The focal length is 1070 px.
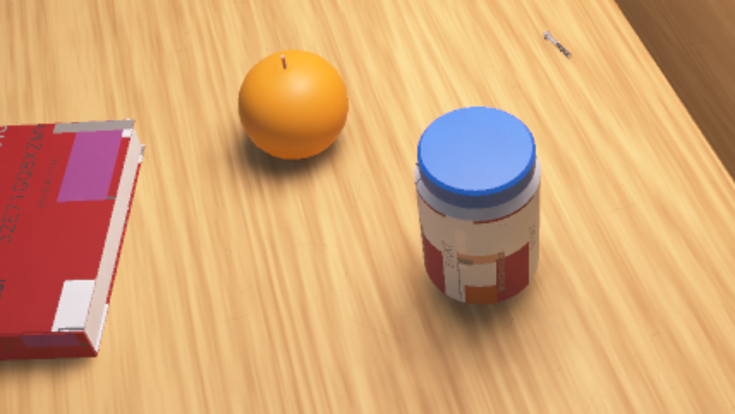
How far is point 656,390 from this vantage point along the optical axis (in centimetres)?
58.9

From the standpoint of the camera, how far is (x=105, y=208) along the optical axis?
2.221 ft

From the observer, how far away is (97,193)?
686 millimetres

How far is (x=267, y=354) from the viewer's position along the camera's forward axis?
24.82 inches

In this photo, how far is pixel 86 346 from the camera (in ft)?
2.076

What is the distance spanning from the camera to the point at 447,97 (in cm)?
74.4

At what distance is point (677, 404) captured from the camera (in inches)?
22.93
